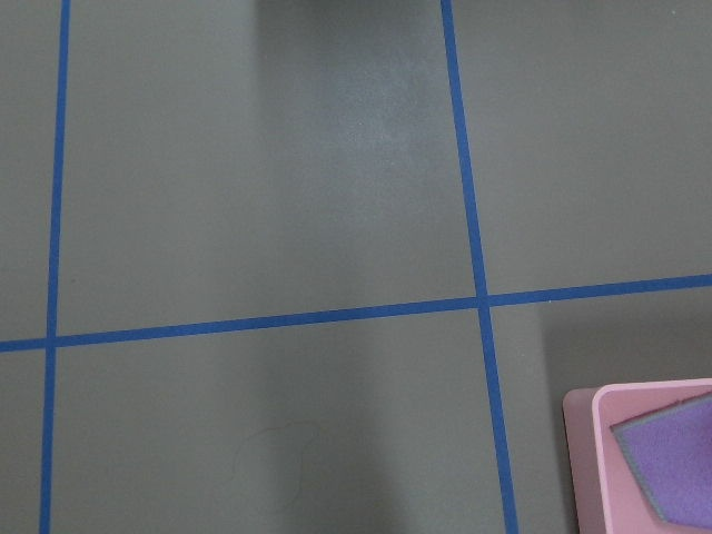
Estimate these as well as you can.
Query: Distance of point 21,512 from camera < 29 cm? Reply YES or NO.
Result: NO.
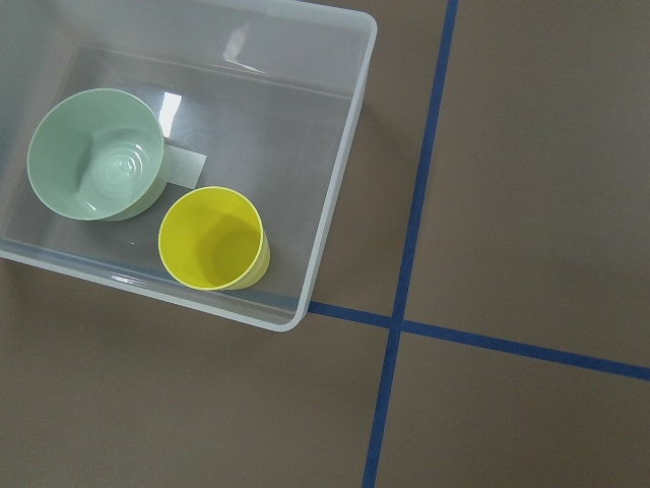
Query: Distance of point 382,368 from camera < 64 cm? Reply YES or NO.
Result: YES.
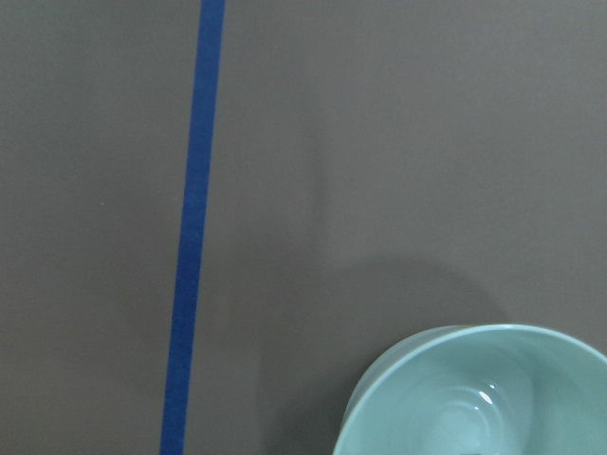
Query: Distance of point 69,423 from camera < 40 cm? Reply YES or NO.
Result: YES.
